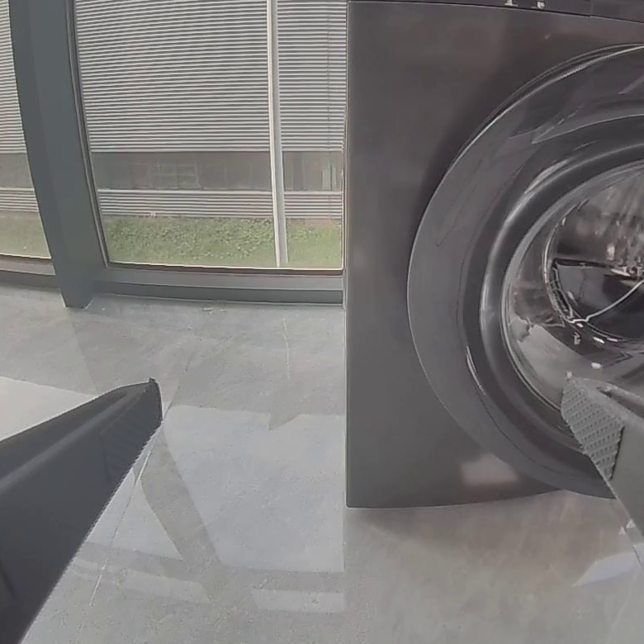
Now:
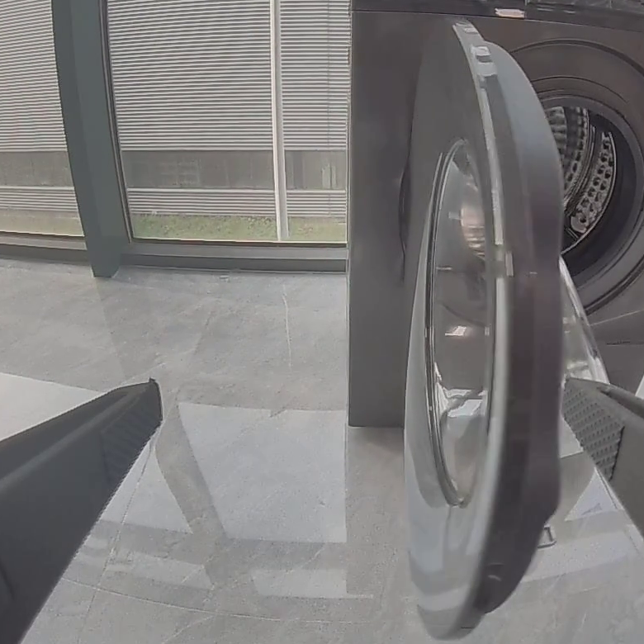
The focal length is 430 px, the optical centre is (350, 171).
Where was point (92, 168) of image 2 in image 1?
[58, 190]
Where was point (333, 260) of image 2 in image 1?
[327, 290]
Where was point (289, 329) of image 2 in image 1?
[280, 376]
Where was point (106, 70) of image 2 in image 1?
[74, 81]
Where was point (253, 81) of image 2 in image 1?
[248, 86]
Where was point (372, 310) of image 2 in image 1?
[376, 391]
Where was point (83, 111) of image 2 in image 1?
[49, 125]
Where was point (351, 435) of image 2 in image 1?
[350, 515]
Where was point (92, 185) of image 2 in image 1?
[58, 208]
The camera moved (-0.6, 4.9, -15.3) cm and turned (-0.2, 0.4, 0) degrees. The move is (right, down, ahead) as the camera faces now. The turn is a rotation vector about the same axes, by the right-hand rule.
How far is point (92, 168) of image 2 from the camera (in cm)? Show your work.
Same point in image 1: (58, 190)
Lens distortion: too large to triangulate
Estimated depth ≈ 110.0 cm
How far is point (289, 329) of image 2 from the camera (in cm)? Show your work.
Same point in image 1: (280, 376)
Lens distortion: too large to triangulate
Estimated depth ≈ 101.4 cm
